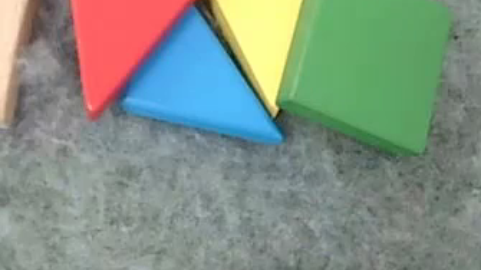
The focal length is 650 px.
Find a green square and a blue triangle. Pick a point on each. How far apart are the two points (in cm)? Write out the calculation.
Green square: at (365, 59), depth ≈ 14.4 cm
Blue triangle: at (190, 84), depth ≈ 13.6 cm
Gap in the image plane ≈ 3.8 cm
Depth gap = 14.4 − 13.6 = 0.8 cm
Distance = √(gap in the image plane² + depth gap²) = √(3.8² + 0.8²) = 3.9 cm
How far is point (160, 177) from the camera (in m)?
0.140
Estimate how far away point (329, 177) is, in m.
0.149
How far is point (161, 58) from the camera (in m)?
0.136
